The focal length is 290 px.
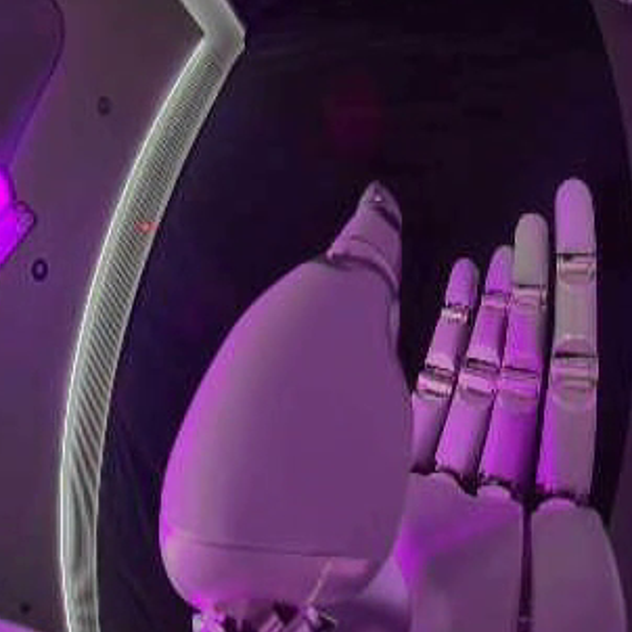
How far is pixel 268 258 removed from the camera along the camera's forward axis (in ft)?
2.65

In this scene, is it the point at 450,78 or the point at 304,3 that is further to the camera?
the point at 304,3

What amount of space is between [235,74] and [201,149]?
0.48 meters

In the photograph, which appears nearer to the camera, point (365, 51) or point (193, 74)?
point (365, 51)

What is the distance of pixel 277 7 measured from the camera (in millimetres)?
1358

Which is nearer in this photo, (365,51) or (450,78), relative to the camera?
(450,78)

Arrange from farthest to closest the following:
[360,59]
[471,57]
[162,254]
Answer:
[162,254] > [360,59] > [471,57]

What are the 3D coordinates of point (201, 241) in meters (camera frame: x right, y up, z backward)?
(-0.425, 0.213, -1.007)

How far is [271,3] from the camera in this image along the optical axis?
4.408 feet

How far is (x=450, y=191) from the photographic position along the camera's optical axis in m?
0.57

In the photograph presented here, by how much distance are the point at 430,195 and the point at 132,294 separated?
1.24 metres

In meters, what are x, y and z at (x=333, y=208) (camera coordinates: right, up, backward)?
(0.043, 0.230, -0.739)

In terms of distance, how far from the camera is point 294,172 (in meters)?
0.86

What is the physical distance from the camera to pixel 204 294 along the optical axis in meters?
0.91

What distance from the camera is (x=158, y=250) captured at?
1178 millimetres

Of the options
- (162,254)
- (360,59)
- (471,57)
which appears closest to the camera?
(471,57)

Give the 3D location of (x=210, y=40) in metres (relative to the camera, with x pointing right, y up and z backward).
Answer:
(-0.738, 1.360, -1.434)

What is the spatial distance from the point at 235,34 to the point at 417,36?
1383 mm

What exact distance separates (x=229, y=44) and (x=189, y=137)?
0.66 meters

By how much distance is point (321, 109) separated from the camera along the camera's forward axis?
2.936 ft

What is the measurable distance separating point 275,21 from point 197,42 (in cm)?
49.1

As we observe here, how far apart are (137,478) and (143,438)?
0.401ft

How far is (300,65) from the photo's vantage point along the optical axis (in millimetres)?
1066
